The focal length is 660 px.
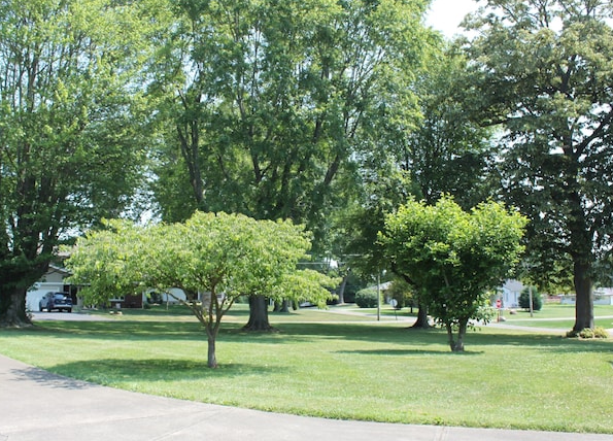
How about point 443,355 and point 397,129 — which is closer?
point 443,355

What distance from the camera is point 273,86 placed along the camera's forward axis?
3140cm

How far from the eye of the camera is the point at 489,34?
33.3 metres

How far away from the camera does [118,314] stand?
51032mm

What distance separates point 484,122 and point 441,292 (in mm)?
16997

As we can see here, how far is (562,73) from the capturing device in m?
32.1

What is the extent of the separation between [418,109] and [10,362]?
79.6ft

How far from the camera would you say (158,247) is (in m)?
13.4

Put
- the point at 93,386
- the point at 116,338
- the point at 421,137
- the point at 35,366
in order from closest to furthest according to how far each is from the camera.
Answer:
the point at 93,386
the point at 35,366
the point at 116,338
the point at 421,137

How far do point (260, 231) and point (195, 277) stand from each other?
168 cm

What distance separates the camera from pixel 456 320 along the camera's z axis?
21.2 metres

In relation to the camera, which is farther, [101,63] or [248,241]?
[101,63]

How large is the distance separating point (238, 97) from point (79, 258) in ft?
64.6

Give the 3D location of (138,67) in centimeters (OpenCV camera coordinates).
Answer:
(-807, -736, 3192)

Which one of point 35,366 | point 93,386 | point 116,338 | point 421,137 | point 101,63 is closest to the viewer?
point 93,386

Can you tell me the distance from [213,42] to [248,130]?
438 cm

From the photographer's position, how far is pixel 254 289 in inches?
567

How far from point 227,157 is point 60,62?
9200 millimetres

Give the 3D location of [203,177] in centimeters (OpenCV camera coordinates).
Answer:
(-554, -230, 3573)

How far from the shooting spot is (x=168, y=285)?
47.4ft

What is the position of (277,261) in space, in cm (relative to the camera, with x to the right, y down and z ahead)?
(-62, 87, 1421)

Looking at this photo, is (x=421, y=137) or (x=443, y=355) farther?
(x=421, y=137)

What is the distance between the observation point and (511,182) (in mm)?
31562
